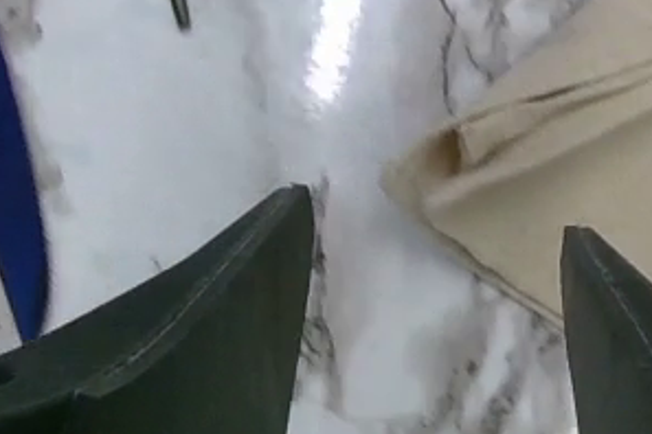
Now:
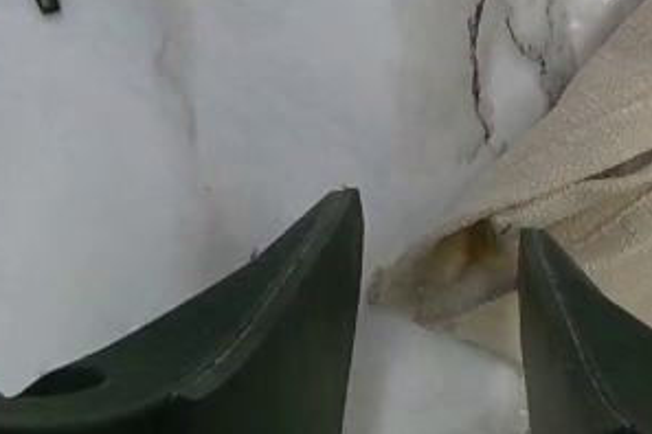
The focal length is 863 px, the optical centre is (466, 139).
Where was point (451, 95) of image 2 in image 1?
[429, 92]
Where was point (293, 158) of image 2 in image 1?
[325, 127]
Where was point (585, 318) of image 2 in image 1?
on the gripper
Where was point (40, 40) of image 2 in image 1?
[176, 45]
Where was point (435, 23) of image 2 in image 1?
[420, 46]
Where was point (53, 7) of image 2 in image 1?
[186, 24]
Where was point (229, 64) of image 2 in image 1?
[289, 65]
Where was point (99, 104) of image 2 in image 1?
[207, 85]
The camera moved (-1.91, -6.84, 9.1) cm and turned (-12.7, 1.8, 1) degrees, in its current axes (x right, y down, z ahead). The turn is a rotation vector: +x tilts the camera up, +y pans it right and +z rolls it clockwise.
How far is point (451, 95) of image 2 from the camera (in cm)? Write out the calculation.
Same point in image 1: (429, 92)
Lens distortion: small
With the camera's turn undone = (429, 92) rotated by (12.7, -1.8, -1) degrees = (397, -105)
Shift in y = -105 - 95 = -200 px
Pixels from centre = -105 - 139 = -244 px
Depth = (focal length * move down - pixels from centre * move ahead) / shift = (863 * (-6.84) - (-244) * 9.1) / (-200) = (-5902.92 - (-2220.4)) / (-200) = -3682.52 / (-200) = 18.4 cm
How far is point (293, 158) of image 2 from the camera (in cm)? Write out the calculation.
Same point in image 1: (325, 127)
Lens distortion: small
With the camera's turn undone = (325, 127) rotated by (12.7, -1.8, -1) degrees = (291, -66)
Shift in y = -66 - 158 = -224 px
Pixels from centre = -66 - 139 = -205 px
Depth = (focal length * move down - pixels from centre * move ahead) / shift = (863 * (-6.84) - (-205) * 9.1) / (-224) = (-5902.92 - (-1865.5)) / (-224) = -4037.42 / (-224) = 18.0 cm
